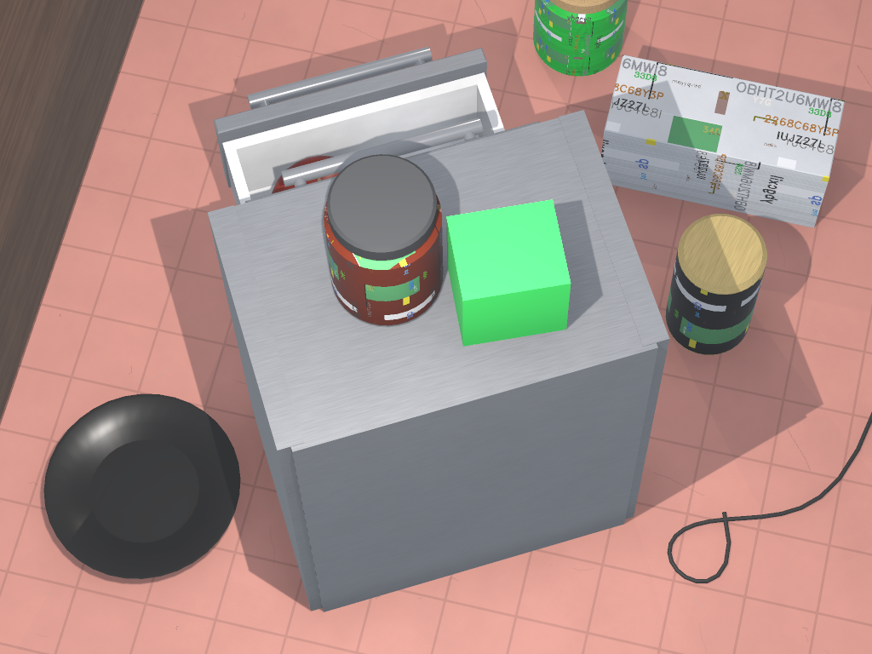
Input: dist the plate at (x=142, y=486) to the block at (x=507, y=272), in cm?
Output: Best guess: 48cm.
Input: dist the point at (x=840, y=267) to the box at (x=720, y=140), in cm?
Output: Best guess: 15cm.
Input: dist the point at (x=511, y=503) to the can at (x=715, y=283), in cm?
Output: Best guess: 23cm.
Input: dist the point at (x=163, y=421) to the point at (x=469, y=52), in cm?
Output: Best guess: 37cm.
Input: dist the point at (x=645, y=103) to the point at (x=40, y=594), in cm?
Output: Best guess: 60cm.
